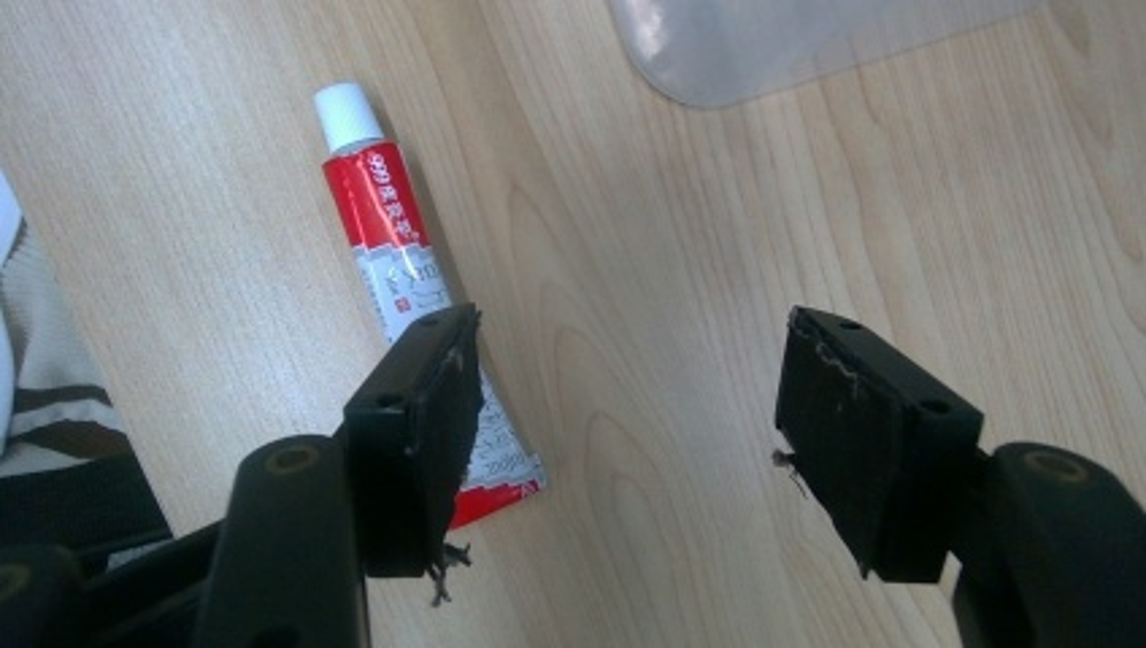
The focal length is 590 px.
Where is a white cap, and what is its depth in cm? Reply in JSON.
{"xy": [350, 114], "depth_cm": 15.5}
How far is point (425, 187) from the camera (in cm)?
17.6
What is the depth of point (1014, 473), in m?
0.062
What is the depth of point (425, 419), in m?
0.074
